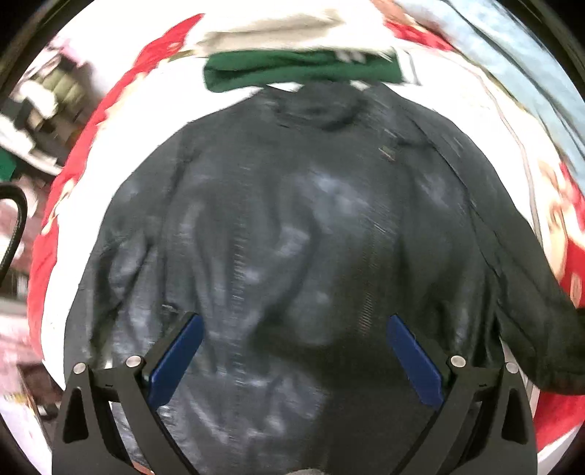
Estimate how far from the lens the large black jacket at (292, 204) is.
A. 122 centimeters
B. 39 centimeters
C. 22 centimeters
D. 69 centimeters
C.
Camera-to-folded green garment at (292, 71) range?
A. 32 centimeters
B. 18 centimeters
A.
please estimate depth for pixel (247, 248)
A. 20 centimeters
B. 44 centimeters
A.
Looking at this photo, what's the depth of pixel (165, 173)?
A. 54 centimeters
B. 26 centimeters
B.
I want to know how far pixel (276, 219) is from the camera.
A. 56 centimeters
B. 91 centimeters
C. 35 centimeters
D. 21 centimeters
D.
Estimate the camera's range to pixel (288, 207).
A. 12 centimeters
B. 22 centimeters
B.
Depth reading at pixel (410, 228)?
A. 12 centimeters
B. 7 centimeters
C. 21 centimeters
C.
